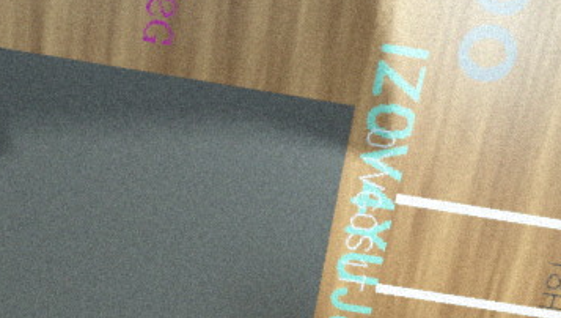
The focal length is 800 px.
The image puts pixel (52, 101) at a depth of 17.7 centimeters.
Measured from the camera, pixel (357, 14) is 16.7 centimeters away.
Going straight from pixel (498, 309) to pixel (82, 258) covers 10.0 centimeters.
Measured from the camera, pixel (440, 98) is 17.3 centimeters away.
Judging by eye, pixel (498, 309) is 19.1 centimeters from the camera.
The camera depth at pixel (82, 258) is 19.1 centimeters.
The depth of pixel (407, 269) is 18.8 centimeters.
The real-world distance between pixel (440, 98) and pixel (407, 269) is approximately 4.3 centimeters.
